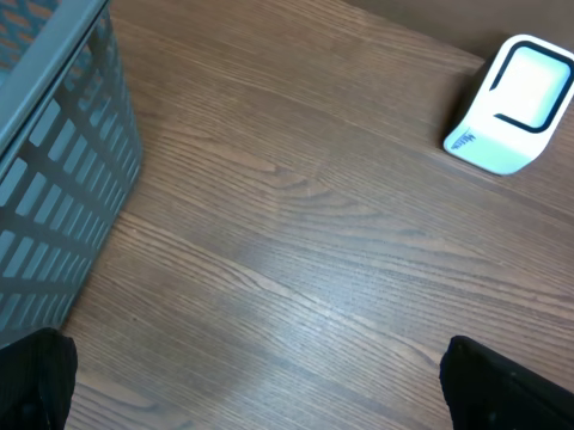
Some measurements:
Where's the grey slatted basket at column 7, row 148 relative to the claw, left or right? Confirmed: left.
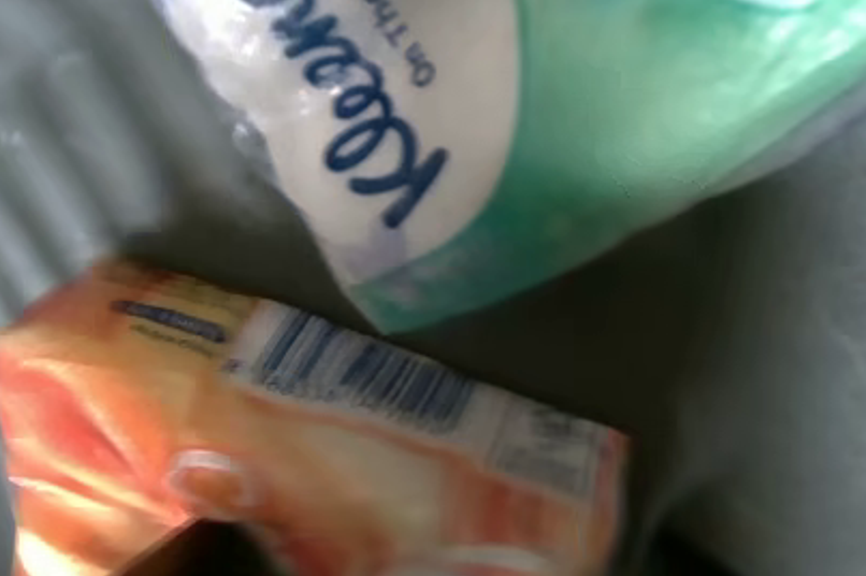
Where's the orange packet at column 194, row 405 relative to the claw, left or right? Confirmed: left.
